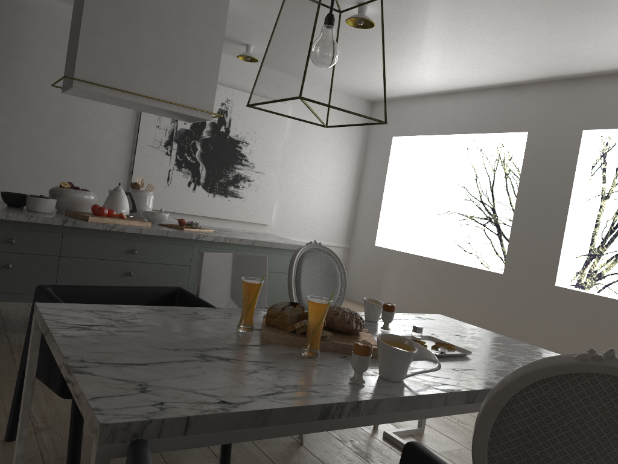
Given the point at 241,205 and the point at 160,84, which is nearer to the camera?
the point at 160,84

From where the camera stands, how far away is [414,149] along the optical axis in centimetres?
637

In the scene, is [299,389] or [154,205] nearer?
[299,389]

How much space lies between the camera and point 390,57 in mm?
4588

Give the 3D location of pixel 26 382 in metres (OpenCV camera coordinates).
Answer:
(-0.85, 0.45, 1.60)

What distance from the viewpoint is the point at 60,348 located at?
48.5 inches

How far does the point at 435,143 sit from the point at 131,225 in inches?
156

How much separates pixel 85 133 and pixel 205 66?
5.62ft

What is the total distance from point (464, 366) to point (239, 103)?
434 centimetres

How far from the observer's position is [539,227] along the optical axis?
4478 mm

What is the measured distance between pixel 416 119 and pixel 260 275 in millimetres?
3901

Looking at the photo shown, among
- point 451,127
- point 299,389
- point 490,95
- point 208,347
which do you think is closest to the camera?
point 299,389

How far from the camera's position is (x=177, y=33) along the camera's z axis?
138 inches

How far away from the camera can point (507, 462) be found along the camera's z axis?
3.36ft

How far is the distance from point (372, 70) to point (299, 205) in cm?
173

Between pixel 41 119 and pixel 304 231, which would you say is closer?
pixel 41 119

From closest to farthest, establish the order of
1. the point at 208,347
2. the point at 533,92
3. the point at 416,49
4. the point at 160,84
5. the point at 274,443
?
the point at 208,347 → the point at 274,443 → the point at 160,84 → the point at 416,49 → the point at 533,92

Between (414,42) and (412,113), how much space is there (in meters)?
1.80

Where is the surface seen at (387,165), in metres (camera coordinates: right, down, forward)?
(0.90, -0.76, 6.12)

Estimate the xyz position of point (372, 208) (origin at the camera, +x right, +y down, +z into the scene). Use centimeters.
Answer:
(74, -28, 626)

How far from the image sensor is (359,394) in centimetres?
124

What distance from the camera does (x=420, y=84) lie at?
5.32m

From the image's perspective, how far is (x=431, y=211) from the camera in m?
6.04
